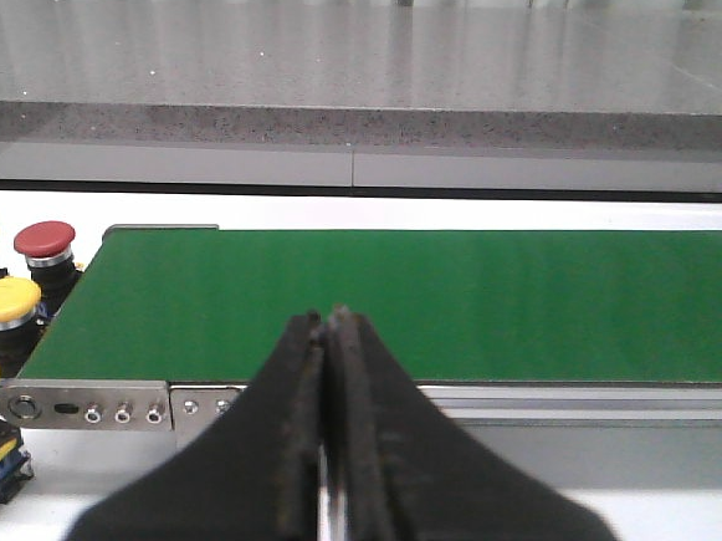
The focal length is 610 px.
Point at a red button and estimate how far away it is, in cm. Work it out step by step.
Location: (44, 239)
Opposite edges: (14, 240), (71, 240)
Apparent size = 71 − 14 = 57 px
Real size ≈ 3.5 cm
Depth = focal length × real size / apparent size = 610 × 3.5 / 57 = 37.5 cm
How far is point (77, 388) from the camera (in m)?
0.285
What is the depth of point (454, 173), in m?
0.617
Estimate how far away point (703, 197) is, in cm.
62.0
